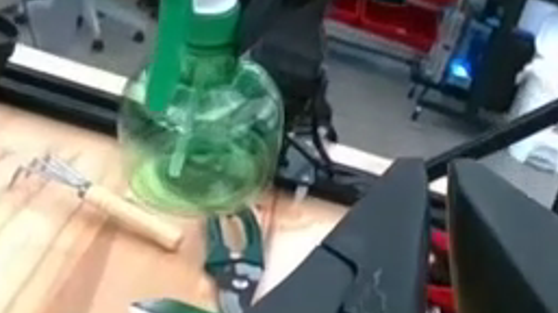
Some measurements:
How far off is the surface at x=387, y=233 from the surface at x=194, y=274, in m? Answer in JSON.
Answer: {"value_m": 0.545}
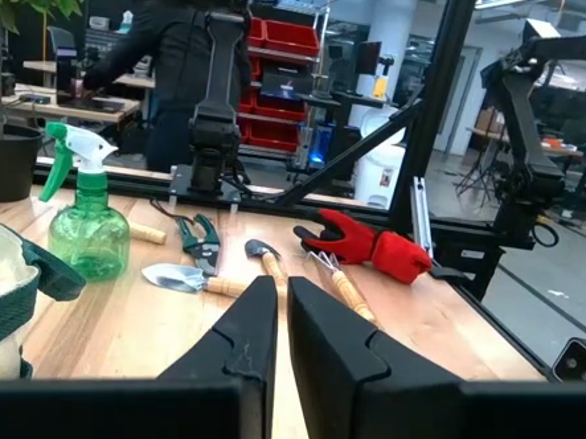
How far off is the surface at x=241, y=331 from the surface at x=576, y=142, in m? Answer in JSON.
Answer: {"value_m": 6.490}
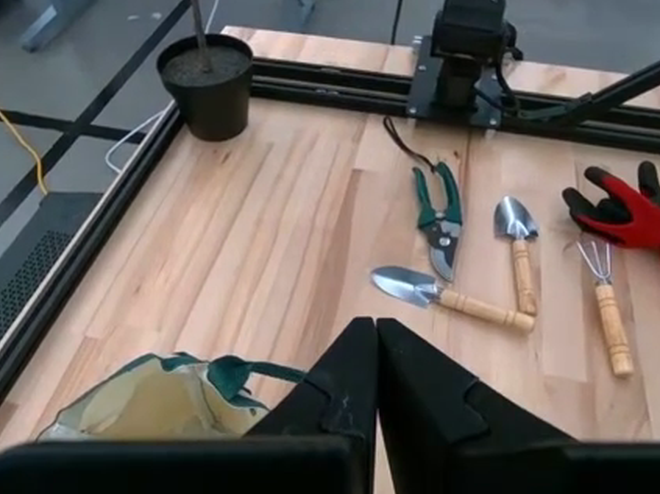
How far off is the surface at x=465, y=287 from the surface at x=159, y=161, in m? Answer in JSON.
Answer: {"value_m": 0.417}
